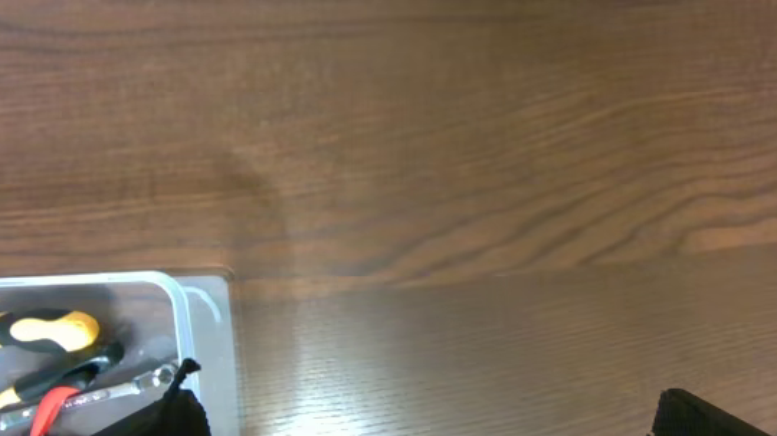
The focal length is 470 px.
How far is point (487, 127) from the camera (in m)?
0.351
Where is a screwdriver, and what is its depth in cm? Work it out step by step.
Pixel: (45, 330)
Edges: (33, 351), (36, 310)
Size in pixels = sqrt((36 - 33)^2 + (351 - 310)^2) = 41 px
Real size ≈ 2.9 cm
Depth = focal length * real size / size in pixels = 470 * 2.9 / 41 = 33.2 cm
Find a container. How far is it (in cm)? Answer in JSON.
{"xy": [166, 314], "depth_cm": 34.9}
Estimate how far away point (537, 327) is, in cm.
35.9
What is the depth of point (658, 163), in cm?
35.7
